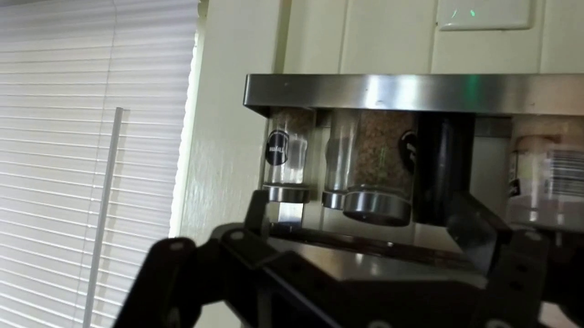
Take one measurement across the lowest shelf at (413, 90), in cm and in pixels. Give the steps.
Actual size ≈ 2.5 cm
Edge pixels: (413, 74), (413, 111)
Apparent size = 111 − 74 = 37 px
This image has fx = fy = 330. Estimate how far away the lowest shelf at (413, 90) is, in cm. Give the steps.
Depth = focal length × actual size / apparent size = 330 × 2.5 / 37 = 22.3 cm
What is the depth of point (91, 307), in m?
0.526
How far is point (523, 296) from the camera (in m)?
0.081
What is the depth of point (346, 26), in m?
0.336
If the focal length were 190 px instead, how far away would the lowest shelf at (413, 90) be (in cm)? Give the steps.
Depth = focal length × actual size / apparent size = 190 × 2.5 / 37 = 12.8 cm
